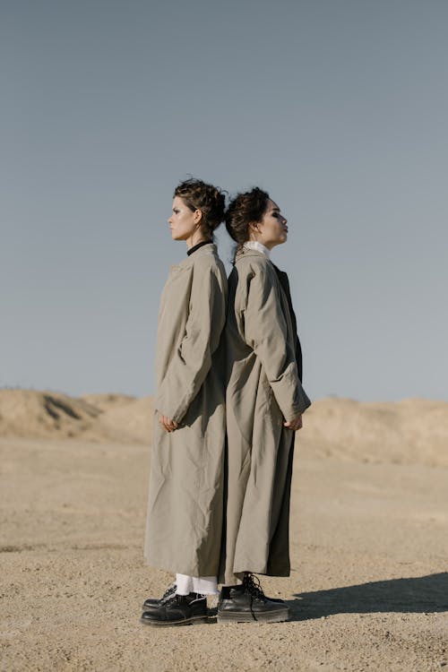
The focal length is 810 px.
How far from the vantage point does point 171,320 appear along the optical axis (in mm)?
4578

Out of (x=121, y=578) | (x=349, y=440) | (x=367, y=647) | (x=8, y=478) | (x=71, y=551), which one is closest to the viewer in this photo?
(x=367, y=647)

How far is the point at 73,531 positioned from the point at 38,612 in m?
4.21

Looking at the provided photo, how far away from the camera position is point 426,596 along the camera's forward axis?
19.9 ft

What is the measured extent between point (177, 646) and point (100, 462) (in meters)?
12.4

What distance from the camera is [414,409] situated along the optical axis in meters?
28.1

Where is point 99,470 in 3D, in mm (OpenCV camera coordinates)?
(-2289, 2488, 14945)

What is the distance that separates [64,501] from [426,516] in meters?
5.09

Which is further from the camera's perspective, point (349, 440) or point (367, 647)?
point (349, 440)

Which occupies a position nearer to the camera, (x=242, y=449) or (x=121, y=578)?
(x=242, y=449)

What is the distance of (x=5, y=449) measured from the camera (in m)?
17.2

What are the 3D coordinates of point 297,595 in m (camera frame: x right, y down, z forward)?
(0.52, 1.85, 5.79)

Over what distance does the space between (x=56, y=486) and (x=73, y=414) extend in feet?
49.2

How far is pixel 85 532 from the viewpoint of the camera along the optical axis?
904 cm

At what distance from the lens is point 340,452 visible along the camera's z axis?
2417cm

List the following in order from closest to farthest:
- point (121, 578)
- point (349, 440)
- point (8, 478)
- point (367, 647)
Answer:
point (367, 647), point (121, 578), point (8, 478), point (349, 440)

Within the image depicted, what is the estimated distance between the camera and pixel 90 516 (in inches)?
407

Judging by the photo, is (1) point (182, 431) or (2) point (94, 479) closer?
(1) point (182, 431)

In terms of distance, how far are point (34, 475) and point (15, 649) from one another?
32.4ft

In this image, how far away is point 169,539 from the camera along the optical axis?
4.45 metres

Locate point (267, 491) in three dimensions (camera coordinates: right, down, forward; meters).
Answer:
(0.24, 0.85, 4.41)

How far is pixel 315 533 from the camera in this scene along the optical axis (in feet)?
31.5

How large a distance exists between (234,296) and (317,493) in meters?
9.69
